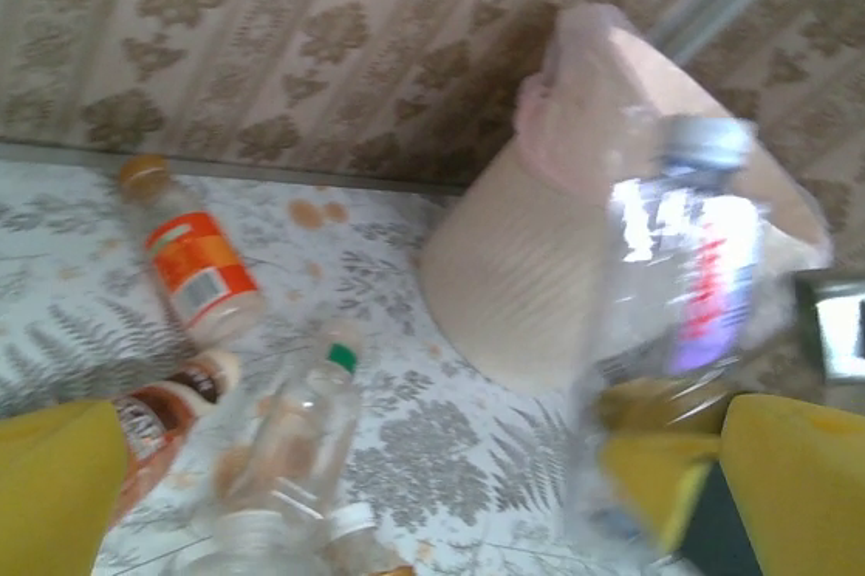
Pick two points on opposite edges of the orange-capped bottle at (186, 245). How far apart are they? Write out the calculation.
Actual size ≈ 5.3 cm
Endpoints: (153, 266), (219, 226)
Size in pixels = √((219 − 153)² + (266 − 226)²) = 77 px
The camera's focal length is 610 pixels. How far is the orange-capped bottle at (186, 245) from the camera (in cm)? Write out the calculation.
Distance from the camera = focal length × actual size / size in pixels = 610 × 5.3 / 77 = 42.0 cm
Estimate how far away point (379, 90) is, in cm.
62.1
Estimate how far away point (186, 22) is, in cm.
46.2
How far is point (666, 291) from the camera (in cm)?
23.7
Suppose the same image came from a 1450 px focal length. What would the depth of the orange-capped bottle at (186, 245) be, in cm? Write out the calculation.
Distance from the camera = focal length × actual size / size in pixels = 1450 × 5.3 / 77 = 99.8 cm
